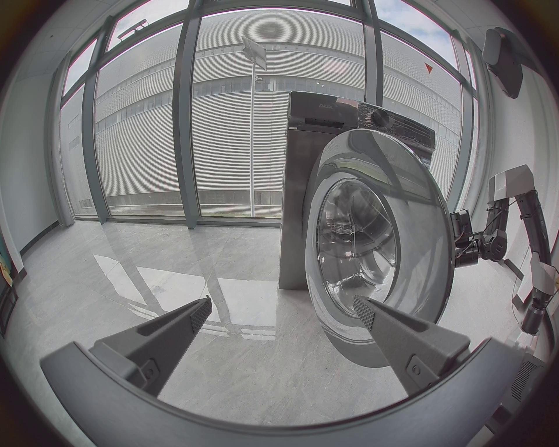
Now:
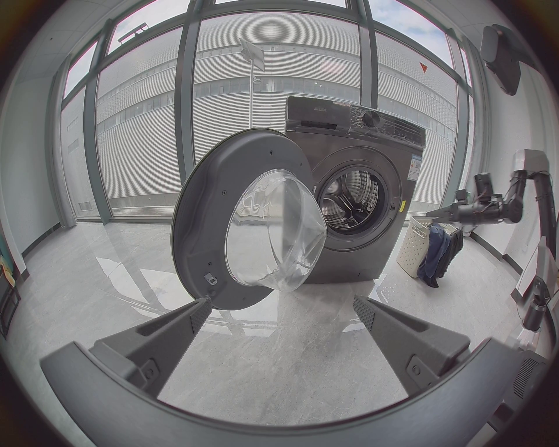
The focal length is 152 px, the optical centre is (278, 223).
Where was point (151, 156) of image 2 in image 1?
[150, 154]
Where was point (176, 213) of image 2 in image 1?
moved
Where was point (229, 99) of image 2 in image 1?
[230, 97]
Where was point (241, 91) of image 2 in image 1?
[242, 90]
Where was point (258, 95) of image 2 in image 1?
[260, 94]
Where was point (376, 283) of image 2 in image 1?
[378, 288]
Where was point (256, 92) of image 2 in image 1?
[258, 92]
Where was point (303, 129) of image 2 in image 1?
[307, 127]
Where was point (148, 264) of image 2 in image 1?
[146, 264]
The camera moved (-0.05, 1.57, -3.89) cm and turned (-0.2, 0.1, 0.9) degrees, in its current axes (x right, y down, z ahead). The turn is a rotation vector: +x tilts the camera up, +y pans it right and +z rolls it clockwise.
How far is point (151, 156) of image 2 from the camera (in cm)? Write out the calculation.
In image 1: (150, 154)
Lens distortion: too large to triangulate
Depth ~ 110.8 cm
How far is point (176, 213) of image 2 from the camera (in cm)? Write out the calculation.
In image 1: it moved, so can't triangulate
Depth ~ 20.4 cm
